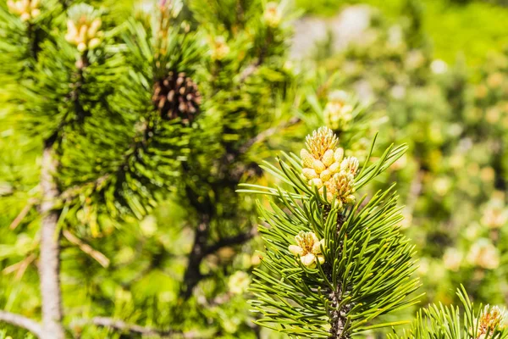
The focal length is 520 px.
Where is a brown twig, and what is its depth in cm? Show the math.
Location: (267, 134)
Opposite edges: (238, 150), (299, 118)
Span in pixels = sqrt((299 - 238)^2 + (150 - 118)^2) = 69 px
Actual span ≈ 6.1 cm
Distance from the camera = focal length * actual span / span in pixels = 520 * 6.1 / 69 = 46.0 cm
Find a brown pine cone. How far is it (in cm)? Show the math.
Location: (177, 97)
Opposite edges: (160, 80), (195, 117)
Span in pixels = sqrt((195 - 160)^2 + (117 - 80)^2) = 51 px
Actual span ≈ 3.6 cm
Distance from the camera = focal length * actual span / span in pixels = 520 * 3.6 / 51 = 36.7 cm
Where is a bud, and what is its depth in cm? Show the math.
Location: (329, 168)
Opposite edges: (312, 132), (345, 203)
Span in pixels = sqrt((345 - 312)^2 + (203 - 132)^2) = 78 px
Actual span ≈ 4.2 cm
Distance from the camera = focal length * actual span / span in pixels = 520 * 4.2 / 78 = 28.0 cm
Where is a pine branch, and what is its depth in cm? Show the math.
Location: (196, 258)
Opposite edges: (184, 299), (207, 213)
Span in pixels = sqrt((207 - 184)^2 + (299 - 213)^2) = 89 px
Actual span ≈ 8.6 cm
Distance from the camera = focal length * actual span / span in pixels = 520 * 8.6 / 89 = 50.2 cm
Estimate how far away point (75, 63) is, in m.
0.363
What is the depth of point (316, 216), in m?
0.275
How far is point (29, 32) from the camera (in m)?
0.375
